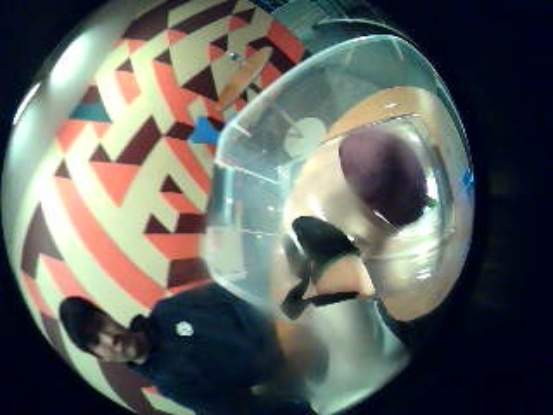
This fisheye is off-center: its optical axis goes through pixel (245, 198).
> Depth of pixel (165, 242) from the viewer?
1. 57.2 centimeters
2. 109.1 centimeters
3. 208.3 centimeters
2
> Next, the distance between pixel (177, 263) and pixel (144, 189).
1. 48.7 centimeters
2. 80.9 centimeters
2
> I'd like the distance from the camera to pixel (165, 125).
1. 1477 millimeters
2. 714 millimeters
1
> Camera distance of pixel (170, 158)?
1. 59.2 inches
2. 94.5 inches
1
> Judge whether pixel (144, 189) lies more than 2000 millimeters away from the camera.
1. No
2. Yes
1
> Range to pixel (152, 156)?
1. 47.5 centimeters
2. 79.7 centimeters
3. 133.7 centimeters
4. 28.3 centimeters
3
